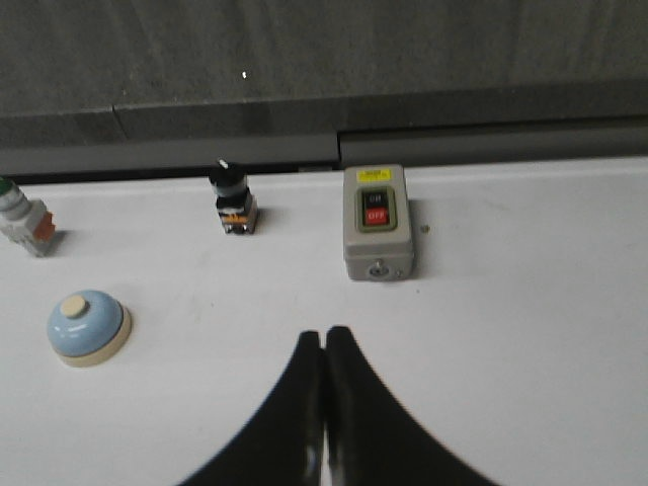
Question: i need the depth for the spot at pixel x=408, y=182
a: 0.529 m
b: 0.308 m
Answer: a

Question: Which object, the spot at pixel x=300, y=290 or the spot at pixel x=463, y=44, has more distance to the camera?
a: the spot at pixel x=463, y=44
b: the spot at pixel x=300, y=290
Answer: a

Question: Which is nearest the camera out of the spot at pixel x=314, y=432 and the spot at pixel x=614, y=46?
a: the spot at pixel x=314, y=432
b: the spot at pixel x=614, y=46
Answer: a

